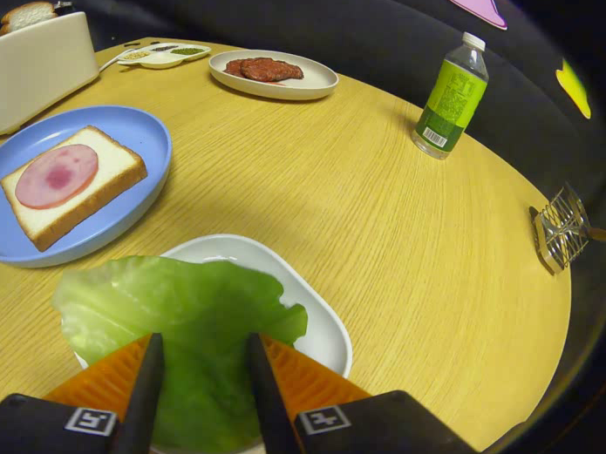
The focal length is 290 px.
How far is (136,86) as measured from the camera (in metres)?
0.337

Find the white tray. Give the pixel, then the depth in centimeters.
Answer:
[324, 325], 17.2 centimeters

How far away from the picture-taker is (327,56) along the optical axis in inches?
20.22

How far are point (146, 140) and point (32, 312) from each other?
207 mm

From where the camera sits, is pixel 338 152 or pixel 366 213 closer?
pixel 366 213

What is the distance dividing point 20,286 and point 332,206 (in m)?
0.271

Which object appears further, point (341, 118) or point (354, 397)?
point (341, 118)

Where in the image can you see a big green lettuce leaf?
(176, 308)

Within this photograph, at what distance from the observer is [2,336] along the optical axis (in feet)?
0.331

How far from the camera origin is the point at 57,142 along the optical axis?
0.204 m

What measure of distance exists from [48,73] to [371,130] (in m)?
0.442

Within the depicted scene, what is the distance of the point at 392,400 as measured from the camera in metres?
0.078

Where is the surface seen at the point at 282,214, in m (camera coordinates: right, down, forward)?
(-0.017, -0.011, 0.230)

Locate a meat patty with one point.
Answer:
(266, 68)

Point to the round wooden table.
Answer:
(386, 220)

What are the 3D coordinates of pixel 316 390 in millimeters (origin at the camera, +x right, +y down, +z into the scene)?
(11, 71, 95)

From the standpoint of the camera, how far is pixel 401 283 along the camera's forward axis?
21.1cm

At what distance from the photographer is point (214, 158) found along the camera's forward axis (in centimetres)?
26.2

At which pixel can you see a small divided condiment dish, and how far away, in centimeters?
[166,55], 39.2 centimeters

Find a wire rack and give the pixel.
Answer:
[560, 228]

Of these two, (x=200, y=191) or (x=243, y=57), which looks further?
(x=243, y=57)

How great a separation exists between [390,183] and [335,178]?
0.063 metres

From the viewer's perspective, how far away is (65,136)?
0.210 meters
